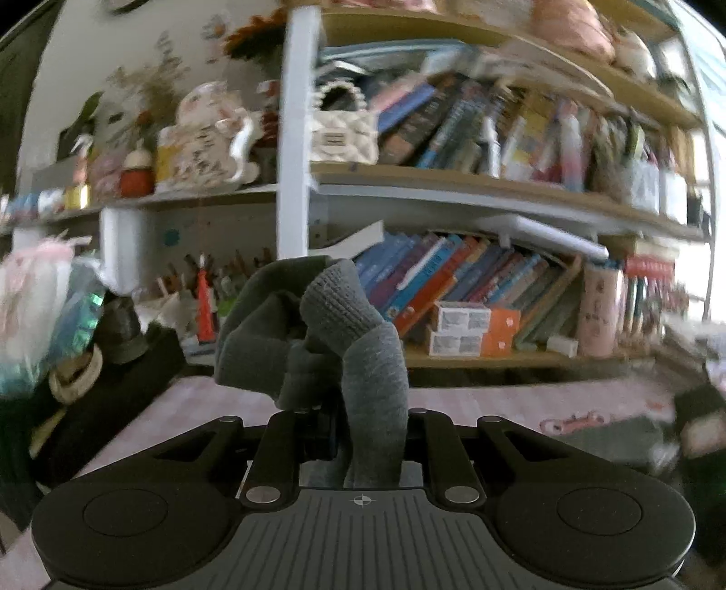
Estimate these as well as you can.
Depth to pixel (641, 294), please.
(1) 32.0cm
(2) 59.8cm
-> (2) 59.8cm
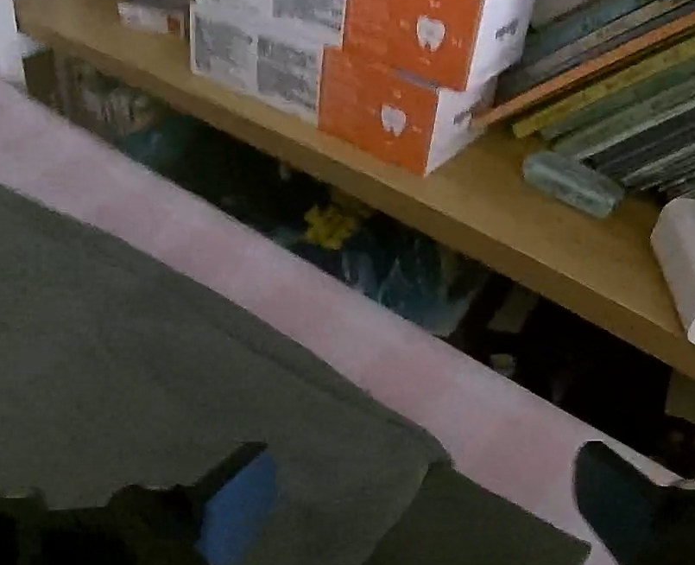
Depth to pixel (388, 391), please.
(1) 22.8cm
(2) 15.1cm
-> (1) 22.8cm
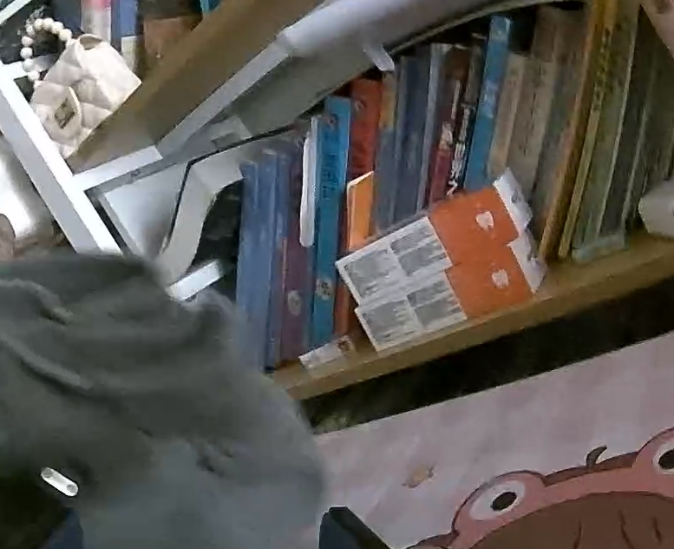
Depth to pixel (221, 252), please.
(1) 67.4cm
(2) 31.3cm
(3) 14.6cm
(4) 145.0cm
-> (1) 67.4cm
